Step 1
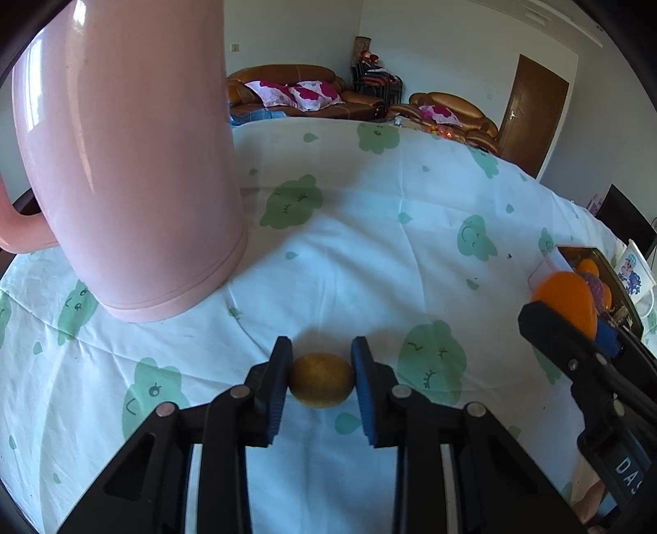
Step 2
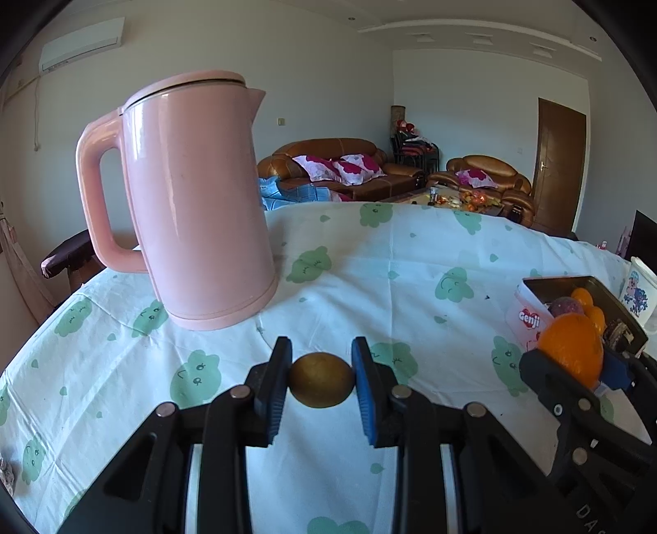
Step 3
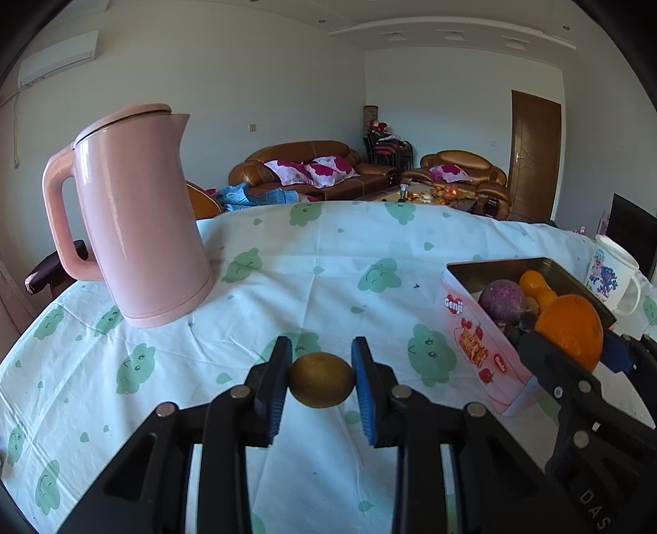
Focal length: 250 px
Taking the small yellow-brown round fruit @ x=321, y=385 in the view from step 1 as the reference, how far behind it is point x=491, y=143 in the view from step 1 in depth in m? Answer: Around 2.159 meters, I think.
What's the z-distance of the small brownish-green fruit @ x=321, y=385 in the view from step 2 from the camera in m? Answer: The small brownish-green fruit @ x=321, y=385 in the view from step 2 sits about 0.096 meters away.
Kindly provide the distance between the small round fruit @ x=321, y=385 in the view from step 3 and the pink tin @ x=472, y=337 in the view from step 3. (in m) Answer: About 0.149 meters.
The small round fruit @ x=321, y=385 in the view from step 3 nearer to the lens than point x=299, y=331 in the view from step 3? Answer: yep
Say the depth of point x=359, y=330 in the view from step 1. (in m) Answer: I'd estimate 0.139 meters.
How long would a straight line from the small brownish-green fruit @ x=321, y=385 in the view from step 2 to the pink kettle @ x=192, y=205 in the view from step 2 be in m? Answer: Just about 0.168 meters.
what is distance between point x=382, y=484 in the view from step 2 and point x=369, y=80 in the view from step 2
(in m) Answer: It's about 4.468 meters.
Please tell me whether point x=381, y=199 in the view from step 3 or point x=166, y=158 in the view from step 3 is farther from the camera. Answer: Probably point x=381, y=199 in the view from step 3.
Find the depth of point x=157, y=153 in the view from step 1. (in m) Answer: Somewhere near 0.083 meters.
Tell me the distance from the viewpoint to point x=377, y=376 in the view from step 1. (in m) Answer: Roughly 0.089 meters.
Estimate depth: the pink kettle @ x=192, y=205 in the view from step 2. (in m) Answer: 0.178 meters.
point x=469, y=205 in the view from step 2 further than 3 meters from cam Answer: nope
